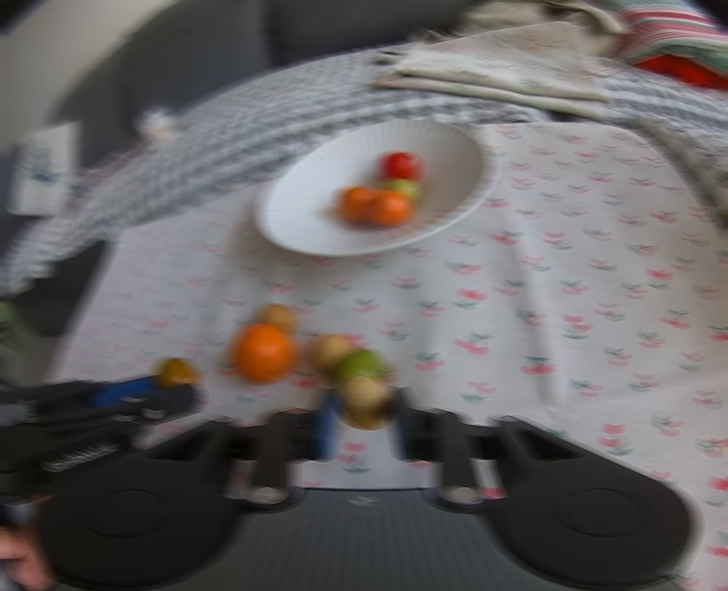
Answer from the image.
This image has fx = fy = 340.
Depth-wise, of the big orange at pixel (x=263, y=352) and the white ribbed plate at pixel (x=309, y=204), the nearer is the big orange.
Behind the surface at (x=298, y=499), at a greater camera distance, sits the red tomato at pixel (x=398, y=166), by 238 mm.
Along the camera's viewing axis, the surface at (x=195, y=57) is 681 mm out.
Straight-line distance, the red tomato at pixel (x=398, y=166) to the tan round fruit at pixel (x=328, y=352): 189 mm.
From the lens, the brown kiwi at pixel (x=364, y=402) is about 128 mm away.
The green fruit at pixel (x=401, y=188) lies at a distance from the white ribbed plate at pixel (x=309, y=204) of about 94 mm.
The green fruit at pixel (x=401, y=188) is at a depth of 282 mm.
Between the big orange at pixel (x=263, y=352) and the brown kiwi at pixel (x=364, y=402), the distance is 111 mm.
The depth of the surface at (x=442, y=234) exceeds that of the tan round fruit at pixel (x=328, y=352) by 58 mm.
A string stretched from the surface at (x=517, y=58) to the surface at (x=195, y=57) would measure 867 mm.
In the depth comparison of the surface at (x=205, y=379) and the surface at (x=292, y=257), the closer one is the surface at (x=205, y=379).
